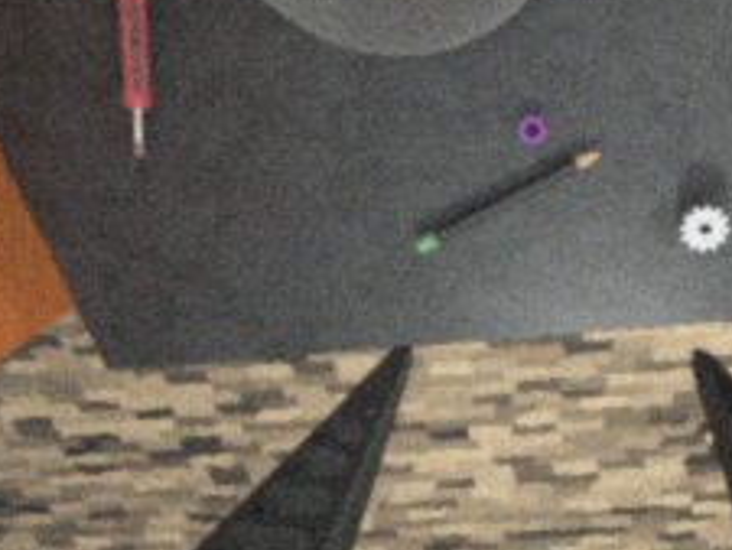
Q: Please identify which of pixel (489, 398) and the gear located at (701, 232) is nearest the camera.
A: The gear located at (701, 232).
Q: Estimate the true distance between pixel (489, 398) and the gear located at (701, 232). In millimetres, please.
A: 1324 mm.
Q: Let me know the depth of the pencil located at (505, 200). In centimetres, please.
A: 40.0 cm.
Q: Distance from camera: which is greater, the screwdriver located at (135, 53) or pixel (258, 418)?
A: Pixel (258, 418).
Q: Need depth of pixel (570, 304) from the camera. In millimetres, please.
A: 429 mm.
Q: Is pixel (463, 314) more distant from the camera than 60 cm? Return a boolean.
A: False
